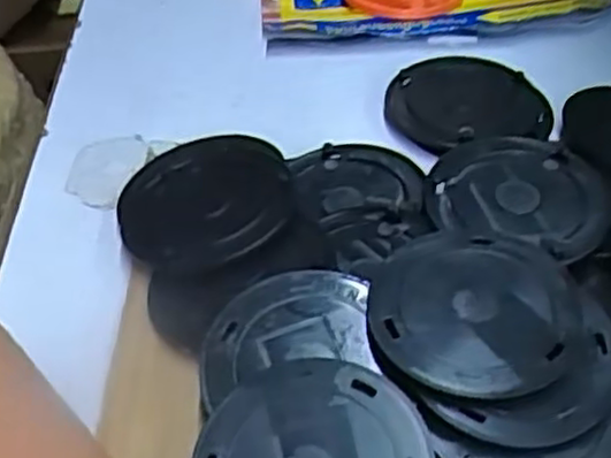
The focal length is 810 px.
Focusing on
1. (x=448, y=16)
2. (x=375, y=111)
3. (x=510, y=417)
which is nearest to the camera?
(x=510, y=417)

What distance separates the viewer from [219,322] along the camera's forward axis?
259mm

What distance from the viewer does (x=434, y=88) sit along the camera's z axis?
371 mm

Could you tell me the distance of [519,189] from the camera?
29.9cm

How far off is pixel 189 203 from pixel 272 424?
0.346 ft

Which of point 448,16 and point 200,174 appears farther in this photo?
point 448,16

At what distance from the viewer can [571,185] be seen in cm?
30.1

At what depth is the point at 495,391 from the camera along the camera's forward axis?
232mm

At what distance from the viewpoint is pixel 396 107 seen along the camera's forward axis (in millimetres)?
373

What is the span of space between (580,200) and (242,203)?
4.91 inches

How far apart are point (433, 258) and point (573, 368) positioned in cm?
5.8

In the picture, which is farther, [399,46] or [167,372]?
[399,46]

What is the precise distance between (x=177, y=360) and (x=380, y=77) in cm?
18.1

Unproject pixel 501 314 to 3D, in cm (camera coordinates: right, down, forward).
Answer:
(6.1, 2.7, 25.3)

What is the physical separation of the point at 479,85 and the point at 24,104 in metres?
0.508

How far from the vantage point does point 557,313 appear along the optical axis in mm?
252

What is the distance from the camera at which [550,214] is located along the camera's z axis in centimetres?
29.0

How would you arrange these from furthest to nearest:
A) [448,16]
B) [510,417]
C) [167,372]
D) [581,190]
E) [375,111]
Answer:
1. [448,16]
2. [375,111]
3. [581,190]
4. [167,372]
5. [510,417]

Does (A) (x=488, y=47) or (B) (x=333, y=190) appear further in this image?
(A) (x=488, y=47)

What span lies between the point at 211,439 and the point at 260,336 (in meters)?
0.037

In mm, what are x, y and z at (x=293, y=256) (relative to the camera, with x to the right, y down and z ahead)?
(-4, 9, 281)

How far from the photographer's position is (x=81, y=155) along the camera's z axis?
1.161 feet

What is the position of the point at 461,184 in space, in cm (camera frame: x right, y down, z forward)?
(5.9, -1.7, 30.2)
